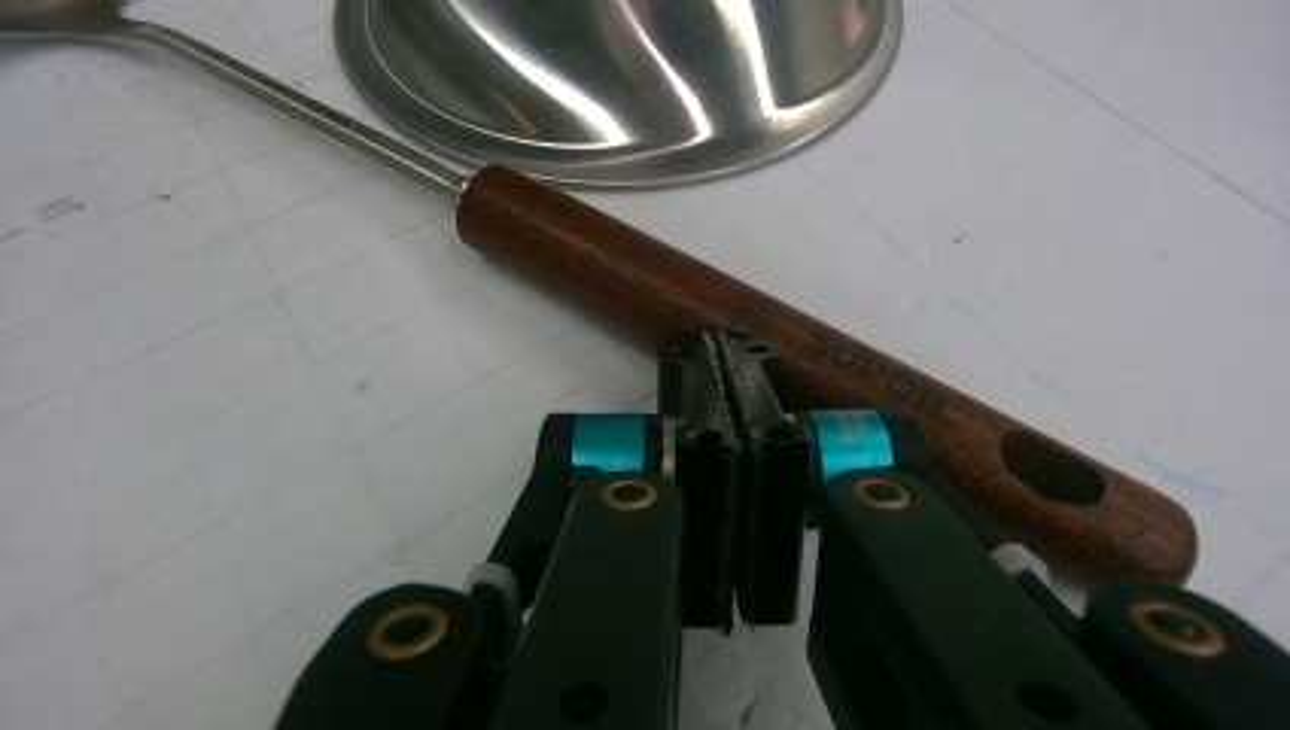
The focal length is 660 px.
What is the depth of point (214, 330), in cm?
12.1
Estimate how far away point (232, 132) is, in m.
0.148
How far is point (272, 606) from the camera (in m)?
0.097
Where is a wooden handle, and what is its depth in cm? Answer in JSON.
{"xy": [807, 366], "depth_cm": 9.2}
